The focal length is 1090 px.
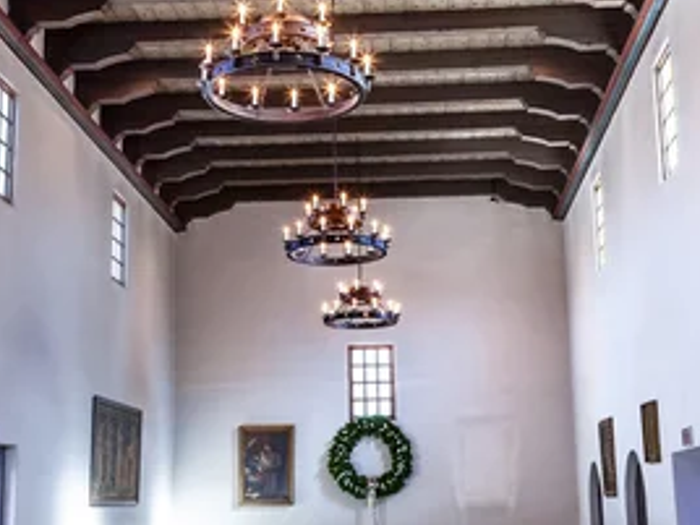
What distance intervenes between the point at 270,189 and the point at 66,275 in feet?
23.5

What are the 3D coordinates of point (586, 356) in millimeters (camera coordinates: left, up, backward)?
(-3931, -1566, -18033)

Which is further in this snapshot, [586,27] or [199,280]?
[199,280]

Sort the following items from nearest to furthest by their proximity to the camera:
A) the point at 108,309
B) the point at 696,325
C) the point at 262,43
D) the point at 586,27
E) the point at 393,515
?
the point at 262,43, the point at 696,325, the point at 586,27, the point at 108,309, the point at 393,515

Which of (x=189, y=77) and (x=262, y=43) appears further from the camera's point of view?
(x=189, y=77)

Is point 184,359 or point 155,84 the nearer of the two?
point 155,84

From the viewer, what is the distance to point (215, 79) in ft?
27.1

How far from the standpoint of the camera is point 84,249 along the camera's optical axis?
15.0 metres

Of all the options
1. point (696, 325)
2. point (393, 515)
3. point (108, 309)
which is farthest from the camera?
point (393, 515)

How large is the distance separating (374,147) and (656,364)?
7.41 meters

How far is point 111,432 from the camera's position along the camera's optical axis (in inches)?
628

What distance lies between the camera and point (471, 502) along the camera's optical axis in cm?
1959

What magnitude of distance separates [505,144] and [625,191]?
15.6ft

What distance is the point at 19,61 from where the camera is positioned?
12.7 metres

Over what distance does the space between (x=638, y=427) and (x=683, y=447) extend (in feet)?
8.05

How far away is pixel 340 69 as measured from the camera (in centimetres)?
816

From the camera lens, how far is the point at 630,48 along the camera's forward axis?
12.9 metres

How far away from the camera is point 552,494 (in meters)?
19.6

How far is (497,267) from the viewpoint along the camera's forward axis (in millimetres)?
20603

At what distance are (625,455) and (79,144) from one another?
28.3ft

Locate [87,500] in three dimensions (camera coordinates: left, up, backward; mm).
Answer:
(3568, -3234, -14725)

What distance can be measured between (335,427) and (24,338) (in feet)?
27.9

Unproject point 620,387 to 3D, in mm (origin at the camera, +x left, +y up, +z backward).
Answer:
(-3734, -1733, -14965)
